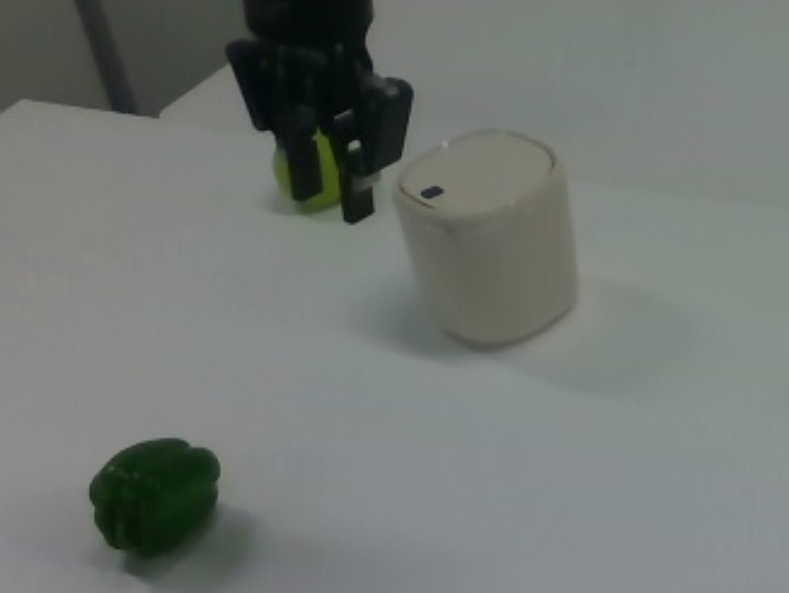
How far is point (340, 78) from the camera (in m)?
0.867
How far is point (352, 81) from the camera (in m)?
0.864
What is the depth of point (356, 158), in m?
0.897
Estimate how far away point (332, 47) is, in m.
0.861
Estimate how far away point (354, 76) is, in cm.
86.3
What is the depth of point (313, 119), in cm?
93.3
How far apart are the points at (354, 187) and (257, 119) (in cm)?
8.3
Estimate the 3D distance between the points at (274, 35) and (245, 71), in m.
0.084
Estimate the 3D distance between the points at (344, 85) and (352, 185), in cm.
7.2
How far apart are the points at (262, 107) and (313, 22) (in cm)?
10.9
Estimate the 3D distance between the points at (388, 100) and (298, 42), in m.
0.060
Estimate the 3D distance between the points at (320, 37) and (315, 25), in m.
0.008
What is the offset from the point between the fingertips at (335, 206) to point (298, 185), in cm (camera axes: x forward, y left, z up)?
-0.2, 2.3, 1.4
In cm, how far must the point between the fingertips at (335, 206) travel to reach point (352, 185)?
3.9
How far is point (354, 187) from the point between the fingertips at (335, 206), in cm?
4.0
